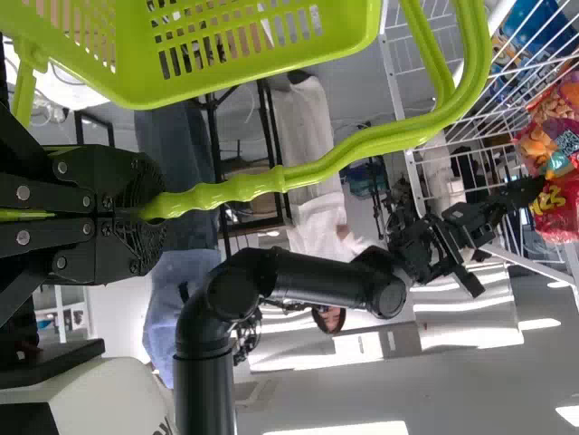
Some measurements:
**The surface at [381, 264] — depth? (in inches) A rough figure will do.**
About 25 inches from the camera.

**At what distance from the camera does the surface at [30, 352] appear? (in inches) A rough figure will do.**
Roughly 12 inches.

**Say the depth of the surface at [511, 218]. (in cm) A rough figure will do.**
It's about 359 centimeters away.

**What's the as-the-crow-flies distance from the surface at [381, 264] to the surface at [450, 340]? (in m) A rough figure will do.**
Roughly 3.64 meters.

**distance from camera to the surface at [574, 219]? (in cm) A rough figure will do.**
Roughly 56 centimeters.

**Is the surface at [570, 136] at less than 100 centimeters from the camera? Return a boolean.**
true

